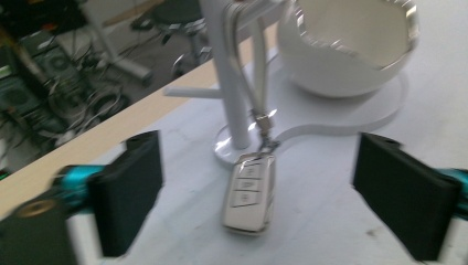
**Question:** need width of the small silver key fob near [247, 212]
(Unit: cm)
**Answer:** 3.9 cm wide.

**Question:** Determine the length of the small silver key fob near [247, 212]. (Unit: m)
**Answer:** Around 0.073 m long.

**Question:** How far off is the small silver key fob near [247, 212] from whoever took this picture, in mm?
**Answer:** Around 196 mm.

